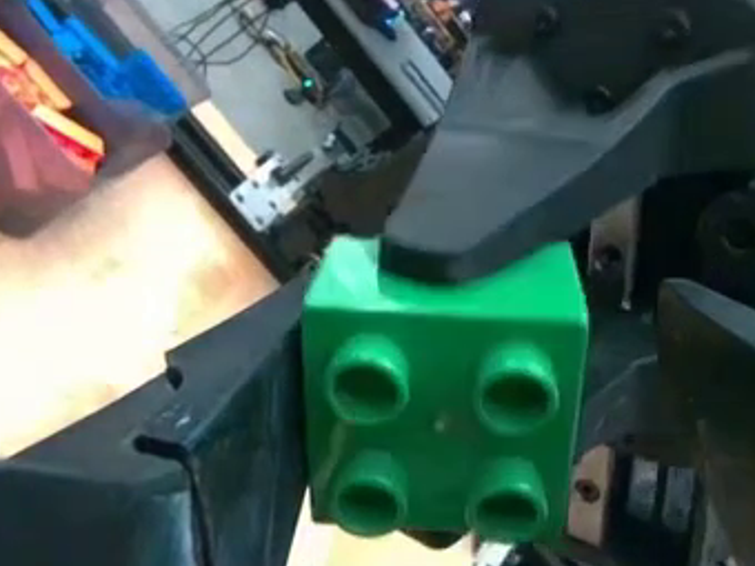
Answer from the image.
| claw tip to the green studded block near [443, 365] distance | 0.03 m. |
